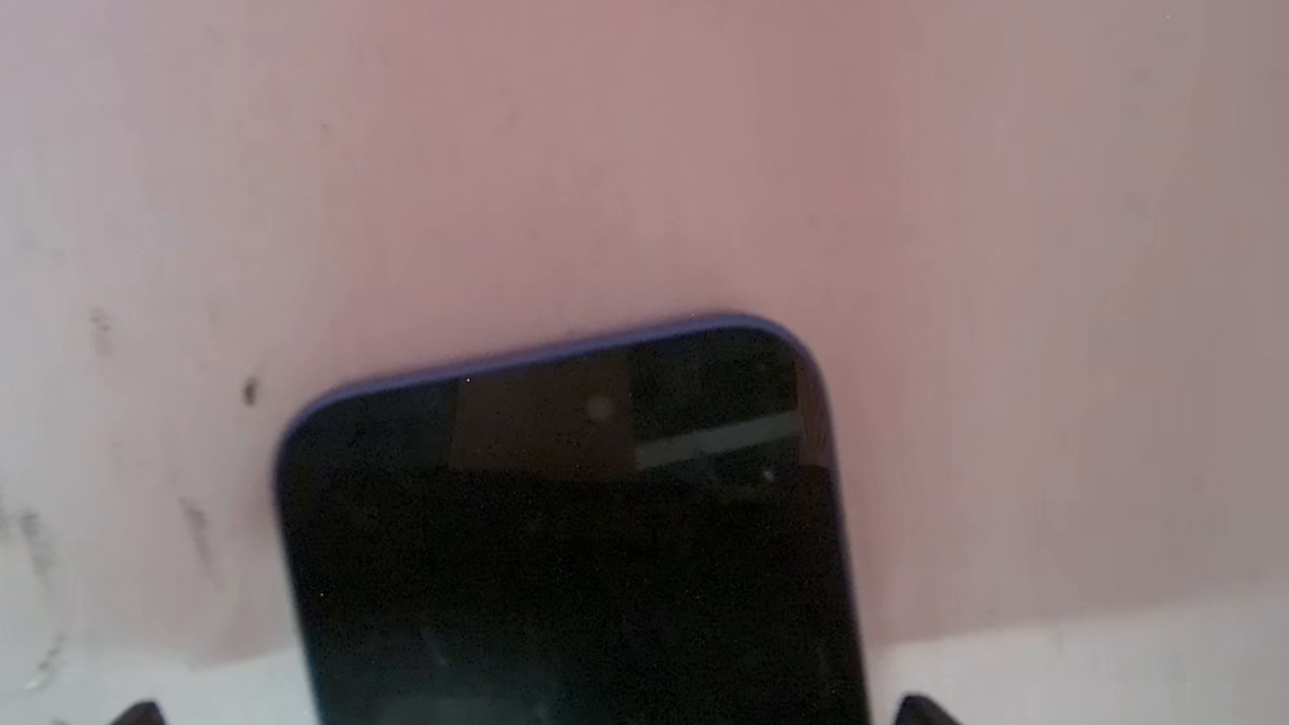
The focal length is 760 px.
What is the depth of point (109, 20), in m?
0.103
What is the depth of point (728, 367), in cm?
10.4
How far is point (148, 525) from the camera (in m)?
0.109
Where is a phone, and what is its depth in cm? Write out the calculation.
Location: (562, 530)
Edges: (321, 720), (860, 644)
Apparent span = √((860 - 321)² + (720 - 644)²) = 544 px
Physical span ≈ 7.7 cm
Depth = focal length × physical span / apparent span = 760 × 7.7 / 544 = 10.8 cm
